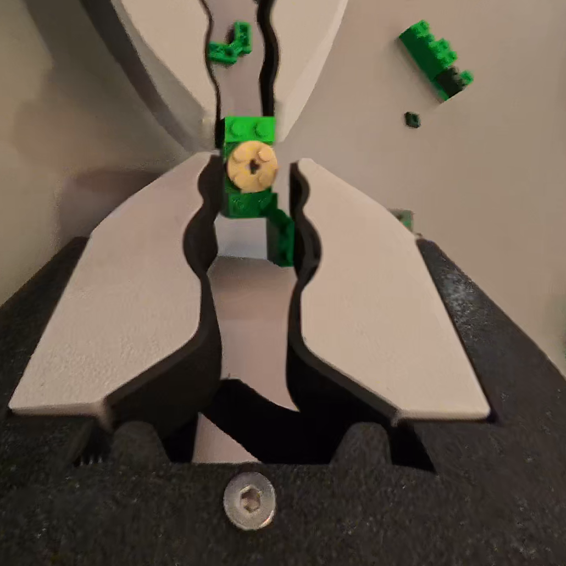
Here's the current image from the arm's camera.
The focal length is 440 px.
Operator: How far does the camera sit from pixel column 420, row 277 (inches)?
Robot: 3 inches
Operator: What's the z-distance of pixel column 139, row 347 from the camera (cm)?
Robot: 7 centimeters
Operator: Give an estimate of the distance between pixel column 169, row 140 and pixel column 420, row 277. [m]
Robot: 0.12 meters
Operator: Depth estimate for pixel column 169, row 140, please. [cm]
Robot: 17 centimeters
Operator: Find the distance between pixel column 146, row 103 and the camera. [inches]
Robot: 6 inches
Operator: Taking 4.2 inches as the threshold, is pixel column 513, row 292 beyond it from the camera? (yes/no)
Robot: Yes
